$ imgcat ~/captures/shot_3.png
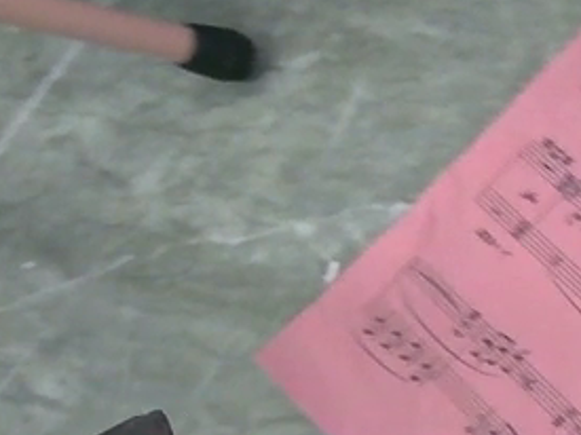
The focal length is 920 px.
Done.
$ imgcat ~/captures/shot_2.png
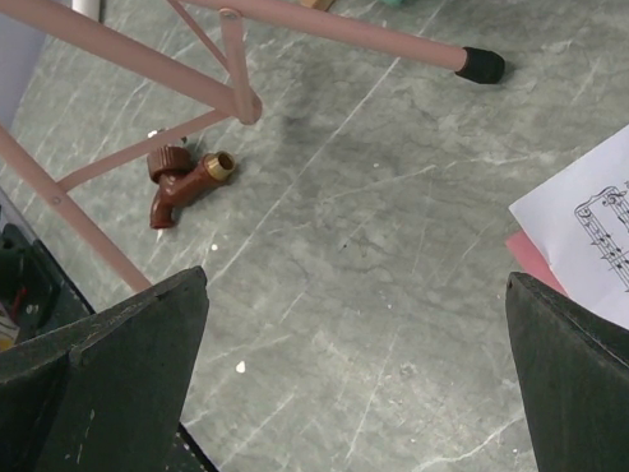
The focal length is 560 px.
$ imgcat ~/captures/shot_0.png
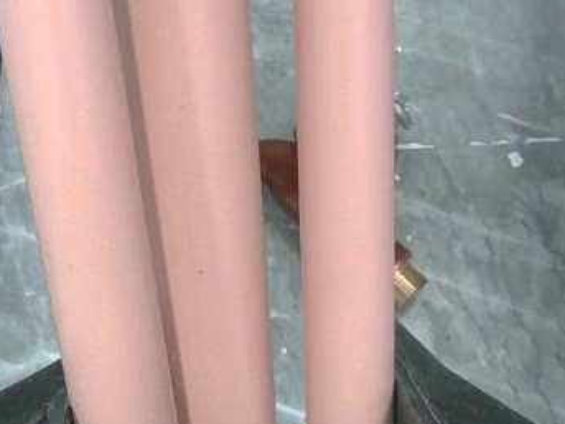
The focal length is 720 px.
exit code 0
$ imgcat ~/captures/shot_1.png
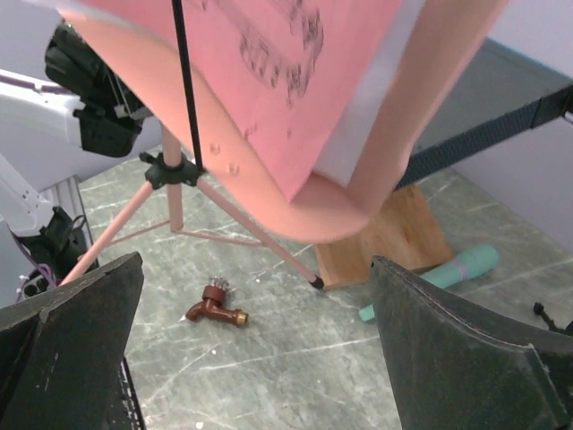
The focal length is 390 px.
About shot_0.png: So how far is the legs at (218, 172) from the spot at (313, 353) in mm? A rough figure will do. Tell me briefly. Looks like 29 millimeters.
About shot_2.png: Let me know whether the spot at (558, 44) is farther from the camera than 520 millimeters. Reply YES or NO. NO
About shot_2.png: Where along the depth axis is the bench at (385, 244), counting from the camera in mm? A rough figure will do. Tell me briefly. The bench at (385, 244) sits about 355 millimeters away.
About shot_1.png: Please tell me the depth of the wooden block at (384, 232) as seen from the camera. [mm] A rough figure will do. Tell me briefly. I'd estimate 707 millimeters.
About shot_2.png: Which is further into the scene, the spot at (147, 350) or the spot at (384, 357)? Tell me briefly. Farther: the spot at (384, 357)
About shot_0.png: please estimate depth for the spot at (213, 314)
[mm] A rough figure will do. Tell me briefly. About 98 millimeters.
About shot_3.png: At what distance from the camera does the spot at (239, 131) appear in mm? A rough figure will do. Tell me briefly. Roughly 367 millimeters from the viewpoint.
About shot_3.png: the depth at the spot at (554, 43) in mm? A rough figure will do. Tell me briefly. 325 millimeters, roughly.
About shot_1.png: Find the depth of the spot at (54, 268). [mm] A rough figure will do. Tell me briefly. The camera is 707 millimeters from the spot at (54, 268).
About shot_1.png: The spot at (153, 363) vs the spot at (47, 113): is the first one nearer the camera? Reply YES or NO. NO
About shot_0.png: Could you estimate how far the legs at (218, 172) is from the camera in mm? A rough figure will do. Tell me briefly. Estimated at 95 millimeters.
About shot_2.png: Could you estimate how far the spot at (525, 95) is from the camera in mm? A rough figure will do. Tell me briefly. Its depth is about 306 millimeters.
